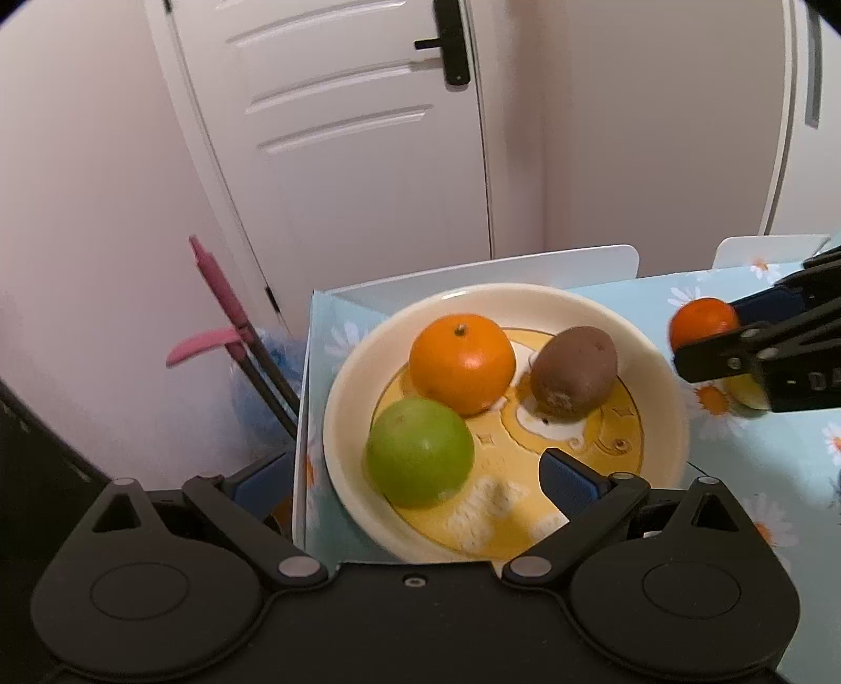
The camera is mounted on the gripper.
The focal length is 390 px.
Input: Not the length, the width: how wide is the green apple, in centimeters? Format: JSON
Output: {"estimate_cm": 5.4}
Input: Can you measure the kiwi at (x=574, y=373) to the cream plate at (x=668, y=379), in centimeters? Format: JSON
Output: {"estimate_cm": 6.2}
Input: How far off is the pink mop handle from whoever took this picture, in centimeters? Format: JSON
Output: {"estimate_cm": 37.4}
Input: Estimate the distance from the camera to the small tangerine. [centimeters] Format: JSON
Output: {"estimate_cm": 14.1}
